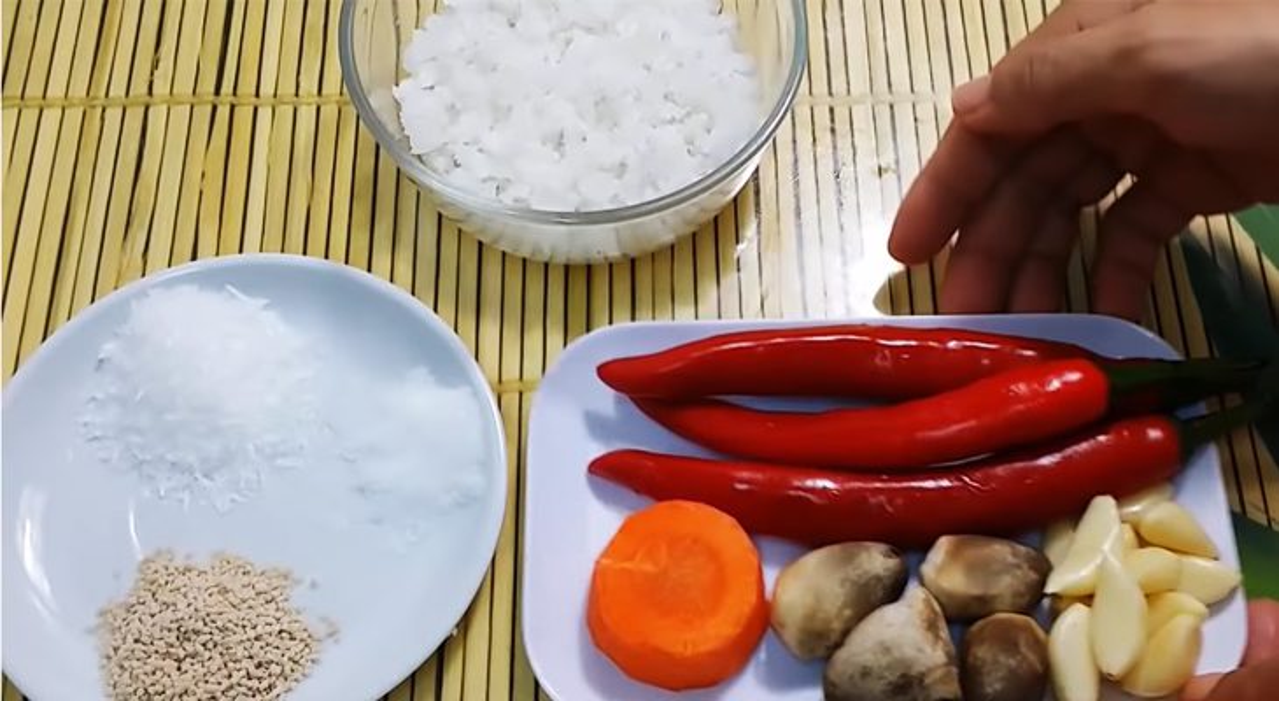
What's the spatial distance between the chili pepper stem at pixel (1178,381) and the spot at pixel (332,351)? Answer in inches. Answer: approx. 8.1 inches
Could you tell me how far apart the red chili pepper at pixel (939,417) and the peeled garlic clove at pixel (1116,621) really are? Answer in inches. Answer: approx. 2.4 inches
So how far away from us is the red chili pepper at pixel (939,417) in this picture? Answer in inches. Answer: approx. 19.4 inches
How far away from the viewer does the peeled garlic clove at pixel (1116,621) sit? Answer in inches. Answer: approx. 18.5 inches
Camera-to-spot at pixel (692,531) range? Answer in inches. Answer: approx. 19.2 inches
Looking at this photo, what's the depth of the sliced carrot? Answer in inches. Answer: approx. 18.9 inches
Compute the depth of the chili pepper stem at pixel (1178,381) in camera coordinates. Answer in inches. Answer: approx. 19.6 inches
